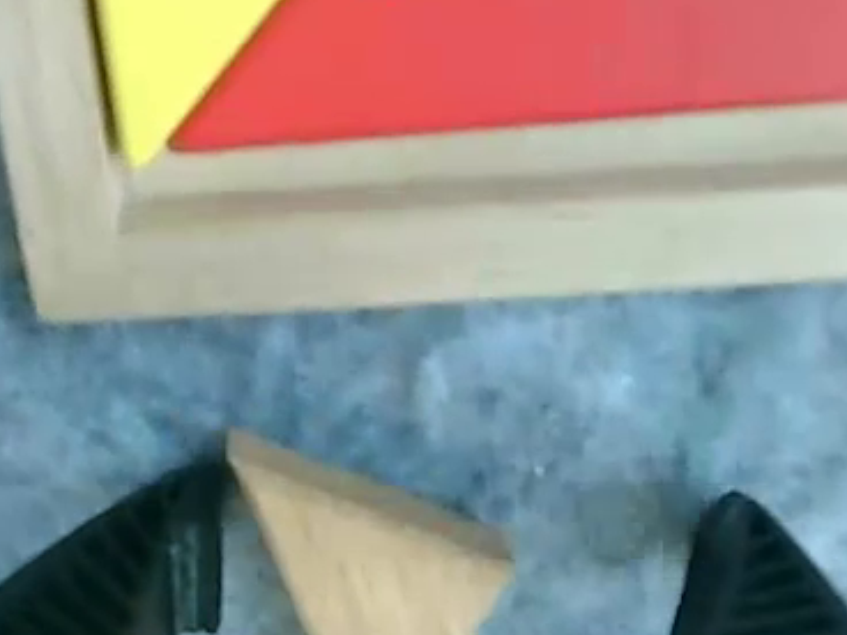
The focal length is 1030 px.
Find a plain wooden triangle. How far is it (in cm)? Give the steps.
Location: (392, 578)
Endpoints: (295, 607), (467, 520)
Apparent span = √((467 - 295)² + (607 - 520)²) = 193 px
Physical span ≈ 2.1 cm
Depth = focal length × physical span / apparent span = 1030 × 2.1 / 193 = 11.2 cm
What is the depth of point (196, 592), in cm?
10.8
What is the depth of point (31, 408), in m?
0.11
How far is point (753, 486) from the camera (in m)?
0.12
